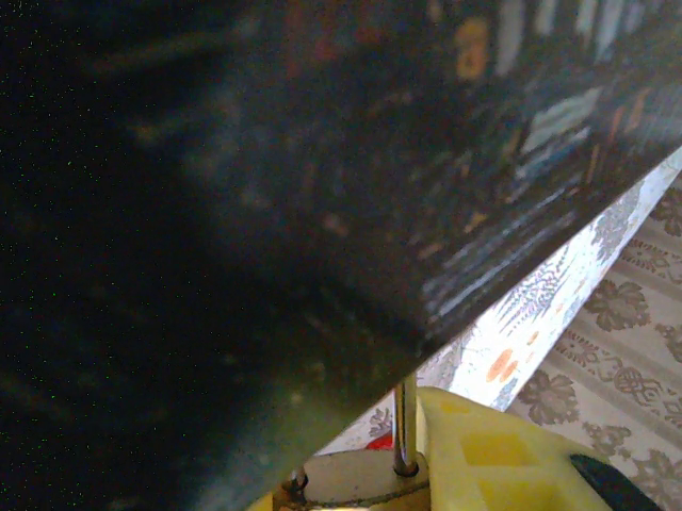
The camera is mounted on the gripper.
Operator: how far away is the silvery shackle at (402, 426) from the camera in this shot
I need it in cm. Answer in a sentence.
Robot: From the look of it, the silvery shackle at (402, 426) is 7.8 centimetres from the camera.
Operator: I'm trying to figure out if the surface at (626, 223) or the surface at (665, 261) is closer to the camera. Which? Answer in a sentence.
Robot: In the depth comparison of the surface at (626, 223) and the surface at (665, 261), the closer one is the surface at (626, 223).
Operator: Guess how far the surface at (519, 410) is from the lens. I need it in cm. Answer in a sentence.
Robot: The camera is separated from the surface at (519, 410) by 51.6 centimetres.
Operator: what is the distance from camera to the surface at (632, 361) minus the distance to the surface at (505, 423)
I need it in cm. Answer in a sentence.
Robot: How much farther the surface at (632, 361) is than the surface at (505, 423) from the camera: 40.4 centimetres.
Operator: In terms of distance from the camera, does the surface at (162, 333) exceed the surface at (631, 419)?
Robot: no
